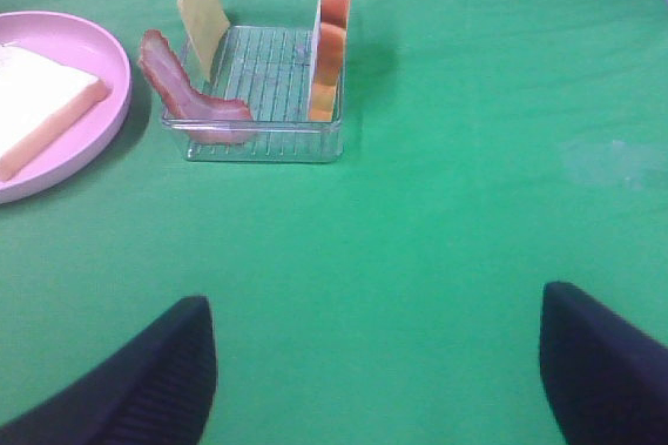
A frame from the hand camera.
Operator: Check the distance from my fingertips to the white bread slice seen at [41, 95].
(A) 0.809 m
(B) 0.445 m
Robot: B
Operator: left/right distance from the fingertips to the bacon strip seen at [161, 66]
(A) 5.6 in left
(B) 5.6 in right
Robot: A
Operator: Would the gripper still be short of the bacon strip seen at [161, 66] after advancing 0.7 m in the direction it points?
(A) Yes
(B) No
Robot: B
